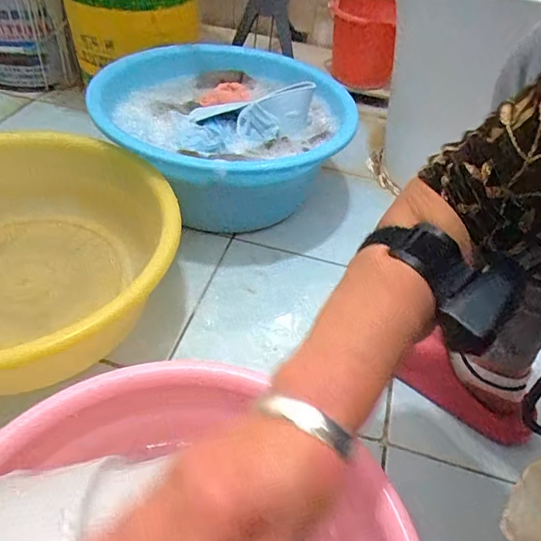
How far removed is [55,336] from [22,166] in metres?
0.377

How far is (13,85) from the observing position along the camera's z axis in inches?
43.19

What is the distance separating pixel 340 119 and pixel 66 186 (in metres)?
0.487

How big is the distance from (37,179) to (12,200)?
5.7 centimetres

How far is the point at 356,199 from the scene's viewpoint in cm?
94.5

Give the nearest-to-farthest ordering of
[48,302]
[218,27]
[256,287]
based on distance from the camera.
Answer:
[48,302], [256,287], [218,27]

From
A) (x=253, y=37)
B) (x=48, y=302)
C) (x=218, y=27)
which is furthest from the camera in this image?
(x=218, y=27)

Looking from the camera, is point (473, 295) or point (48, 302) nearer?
point (473, 295)

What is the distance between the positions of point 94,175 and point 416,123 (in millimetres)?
616

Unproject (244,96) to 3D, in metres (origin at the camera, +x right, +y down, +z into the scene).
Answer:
(-0.051, -0.341, 0.900)

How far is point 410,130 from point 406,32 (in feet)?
0.594

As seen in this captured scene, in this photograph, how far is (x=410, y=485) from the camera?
551 millimetres

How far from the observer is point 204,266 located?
2.460 ft

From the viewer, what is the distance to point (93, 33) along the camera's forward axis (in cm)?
91.8

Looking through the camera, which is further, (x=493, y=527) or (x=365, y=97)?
(x=365, y=97)

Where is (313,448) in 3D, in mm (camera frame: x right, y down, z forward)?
(22, 90, 230)

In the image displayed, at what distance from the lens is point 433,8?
0.796 meters

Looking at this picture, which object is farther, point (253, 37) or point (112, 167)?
point (253, 37)

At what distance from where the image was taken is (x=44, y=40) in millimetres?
1025

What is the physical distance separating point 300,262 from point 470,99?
0.483 meters

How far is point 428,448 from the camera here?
580mm

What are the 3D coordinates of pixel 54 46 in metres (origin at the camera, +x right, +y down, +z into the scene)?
(-0.483, -0.499, 1.024)

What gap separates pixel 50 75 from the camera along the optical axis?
1065 millimetres
